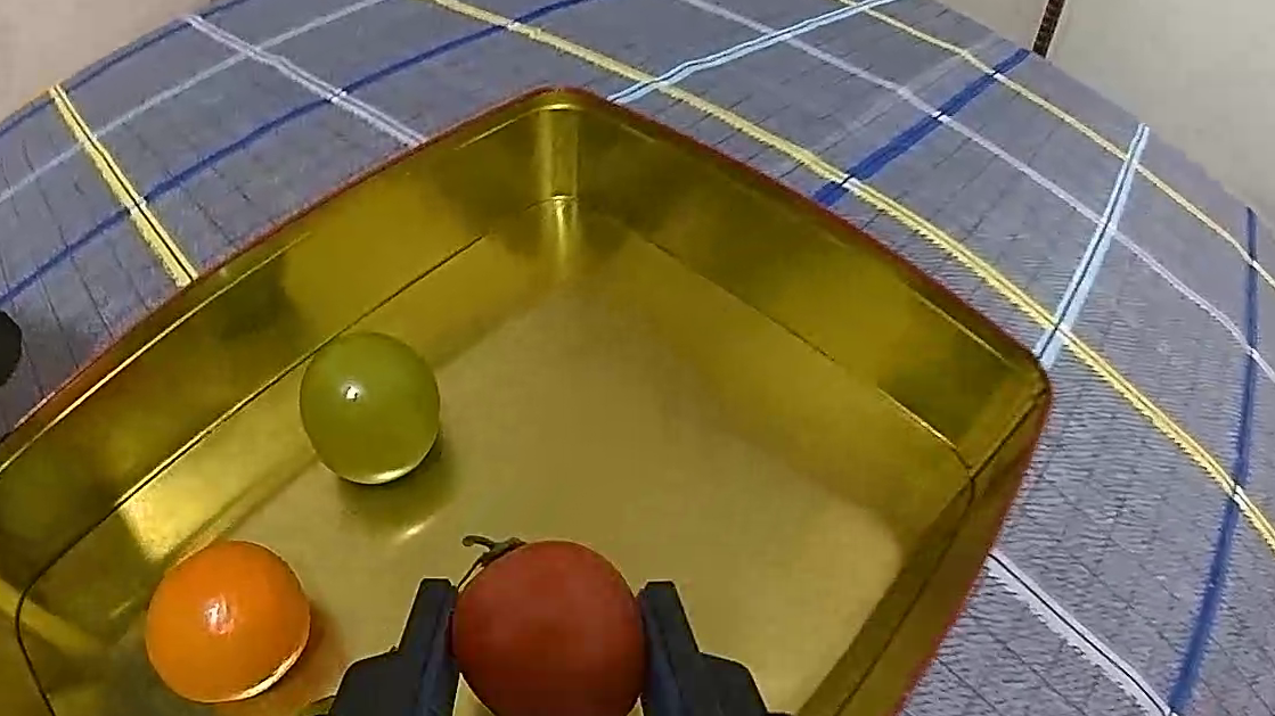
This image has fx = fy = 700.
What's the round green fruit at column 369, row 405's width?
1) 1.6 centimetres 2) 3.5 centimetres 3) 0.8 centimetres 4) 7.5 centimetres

2

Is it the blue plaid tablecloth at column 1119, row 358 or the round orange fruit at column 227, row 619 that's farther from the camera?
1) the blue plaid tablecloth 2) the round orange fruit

1

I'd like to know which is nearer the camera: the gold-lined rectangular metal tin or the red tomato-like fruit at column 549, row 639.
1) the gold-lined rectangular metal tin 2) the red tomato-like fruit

2

